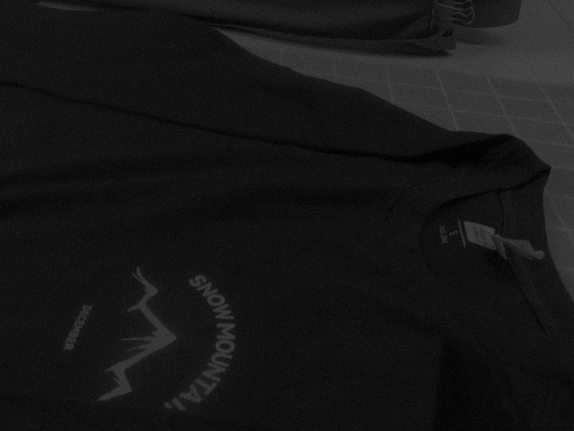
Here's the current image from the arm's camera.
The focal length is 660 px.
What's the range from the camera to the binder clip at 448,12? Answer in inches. Around 25.1 in.
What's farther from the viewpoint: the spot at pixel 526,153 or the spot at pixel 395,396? The farther one is the spot at pixel 526,153.
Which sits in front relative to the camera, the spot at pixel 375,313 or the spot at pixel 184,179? The nearer one is the spot at pixel 375,313.
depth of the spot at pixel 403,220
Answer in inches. About 16.2 in from the camera.
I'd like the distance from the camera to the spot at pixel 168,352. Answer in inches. That's 12.0 in.
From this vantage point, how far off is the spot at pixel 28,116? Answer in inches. About 18.2 in.
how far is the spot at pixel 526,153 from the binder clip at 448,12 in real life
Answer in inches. Roughly 9.0 in in a straight line.
